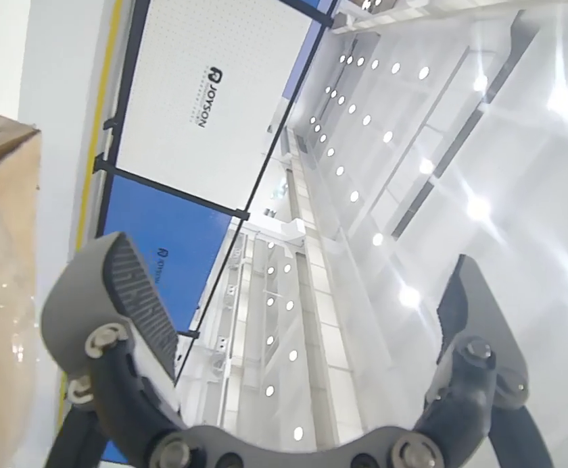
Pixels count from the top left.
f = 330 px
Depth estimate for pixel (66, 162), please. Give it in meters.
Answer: 1.95
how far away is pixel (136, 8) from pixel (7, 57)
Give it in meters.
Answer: 2.04
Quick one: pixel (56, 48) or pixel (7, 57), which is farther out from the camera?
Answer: pixel (56, 48)
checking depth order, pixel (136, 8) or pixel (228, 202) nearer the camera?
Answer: pixel (136, 8)
